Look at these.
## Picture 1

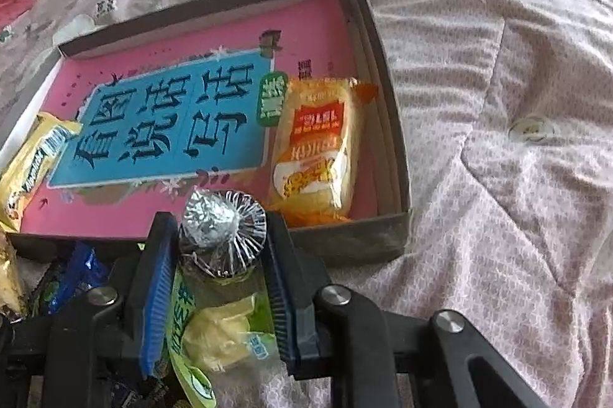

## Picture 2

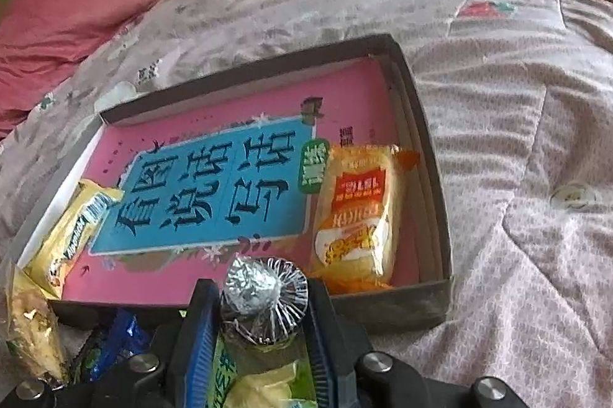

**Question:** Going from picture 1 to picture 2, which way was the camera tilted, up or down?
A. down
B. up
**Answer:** B. up

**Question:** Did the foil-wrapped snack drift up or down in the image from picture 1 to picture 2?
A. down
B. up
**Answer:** A. down

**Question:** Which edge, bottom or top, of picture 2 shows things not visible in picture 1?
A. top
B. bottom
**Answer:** A. top

